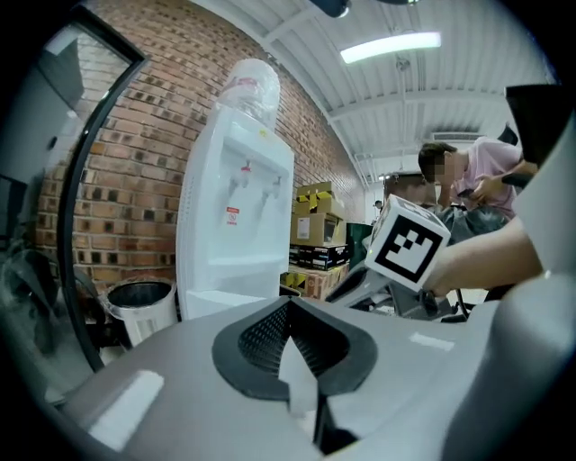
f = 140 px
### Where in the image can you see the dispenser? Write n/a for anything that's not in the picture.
<235, 225>

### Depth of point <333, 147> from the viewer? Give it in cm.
approximately 210cm

